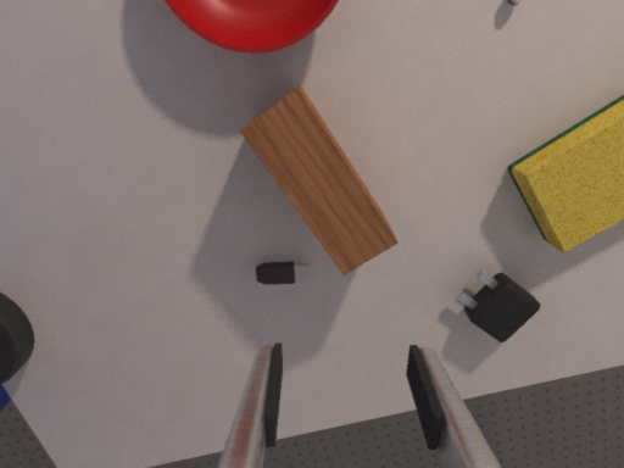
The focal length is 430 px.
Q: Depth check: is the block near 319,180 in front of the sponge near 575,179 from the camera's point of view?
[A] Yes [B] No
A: [A] Yes
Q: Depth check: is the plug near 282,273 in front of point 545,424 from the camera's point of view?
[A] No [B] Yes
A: [B] Yes
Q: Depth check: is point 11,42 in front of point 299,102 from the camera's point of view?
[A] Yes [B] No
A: [B] No
